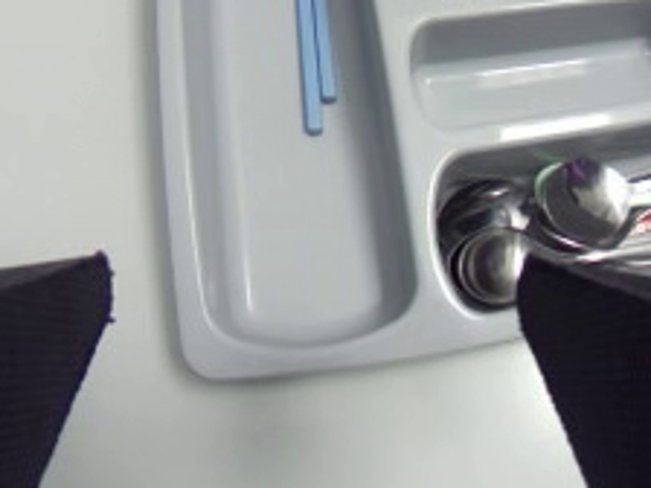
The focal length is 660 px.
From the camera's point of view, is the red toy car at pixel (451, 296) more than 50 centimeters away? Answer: No red toy car in view.
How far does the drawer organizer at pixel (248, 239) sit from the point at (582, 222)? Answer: Roughly 13.0 centimeters.
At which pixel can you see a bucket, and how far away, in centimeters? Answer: Not in frame.
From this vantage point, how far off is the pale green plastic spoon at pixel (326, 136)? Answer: Not visible.
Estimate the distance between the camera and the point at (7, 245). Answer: Roughly 27.0 centimeters.
